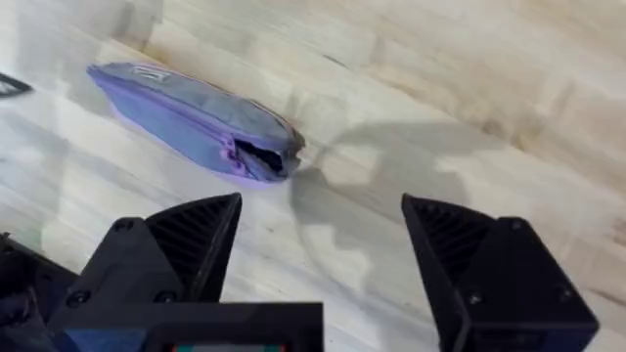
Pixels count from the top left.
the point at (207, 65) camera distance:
42cm
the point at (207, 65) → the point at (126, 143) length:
14cm
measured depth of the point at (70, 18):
43cm
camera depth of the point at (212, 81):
42cm
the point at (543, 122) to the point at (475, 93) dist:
8cm
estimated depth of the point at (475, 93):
39cm
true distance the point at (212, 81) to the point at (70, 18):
19cm
